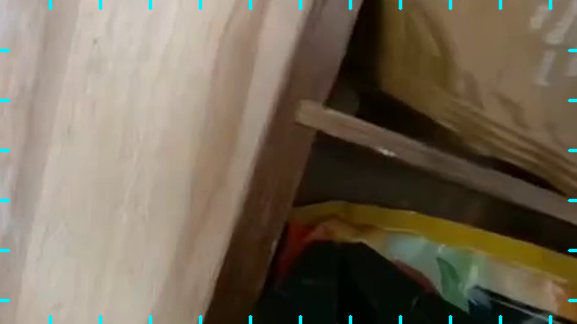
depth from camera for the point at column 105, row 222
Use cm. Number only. 11.7
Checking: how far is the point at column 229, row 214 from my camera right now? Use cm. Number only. 11.8
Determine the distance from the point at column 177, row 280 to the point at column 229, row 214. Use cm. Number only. 2.3
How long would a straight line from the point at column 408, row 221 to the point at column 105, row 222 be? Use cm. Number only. 7.9
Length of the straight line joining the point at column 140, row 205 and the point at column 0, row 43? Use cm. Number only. 5.3
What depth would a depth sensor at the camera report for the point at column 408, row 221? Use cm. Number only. 11.7
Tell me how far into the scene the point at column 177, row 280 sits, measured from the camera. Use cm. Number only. 12.0
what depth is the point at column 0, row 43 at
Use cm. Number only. 11.2
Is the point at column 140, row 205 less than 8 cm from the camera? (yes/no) no
